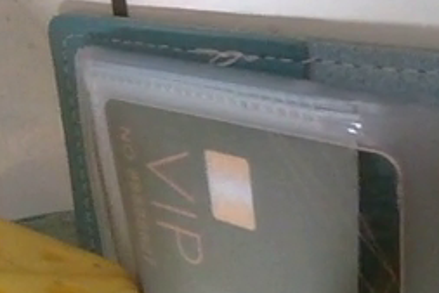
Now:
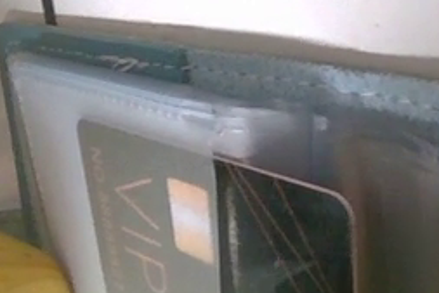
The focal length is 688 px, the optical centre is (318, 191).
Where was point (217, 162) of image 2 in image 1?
[362, 160]
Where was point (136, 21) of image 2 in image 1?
[232, 12]
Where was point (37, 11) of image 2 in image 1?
[102, 1]
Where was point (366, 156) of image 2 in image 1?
out of view
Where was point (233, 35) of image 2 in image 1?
[358, 27]
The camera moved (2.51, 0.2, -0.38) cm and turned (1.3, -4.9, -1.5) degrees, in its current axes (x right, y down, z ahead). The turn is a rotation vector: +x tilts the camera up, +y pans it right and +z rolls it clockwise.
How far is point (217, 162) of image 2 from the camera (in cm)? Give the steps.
Same point in image 1: (362, 160)
Lens distortion: small
With the camera's turn undone = (362, 160) rotated by (-1.3, 4.9, 1.5) degrees = (422, 177)
Disparity in x = 422 - 217 = 205 px
Pixels from centre = 422 - 318 = 104 px
Depth = (focal length · move right - pixels from centre · move ahead) / disparity = (688 · 2.51 - 104 · (-0.38)) / 205 = (1726.88 - (-39.52)) / 205 = 1766.4 / 205 = 8.6 cm
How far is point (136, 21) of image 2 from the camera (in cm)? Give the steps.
Same point in image 1: (232, 12)
Lens distortion: small
With the camera's turn undone = (232, 12) rotated by (-1.3, 4.9, 1.5) degrees = (296, 28)
Disparity in x = 296 - 136 = 160 px
Pixels from centre = 296 - 318 = -22 px
Depth = (focal length · move right - pixels from centre · move ahead) / disparity = (688 · 2.51 - (-22) · (-0.38)) / 160 = (1726.88 - 8.36) / 160 = 1718.52 / 160 = 10.7 cm
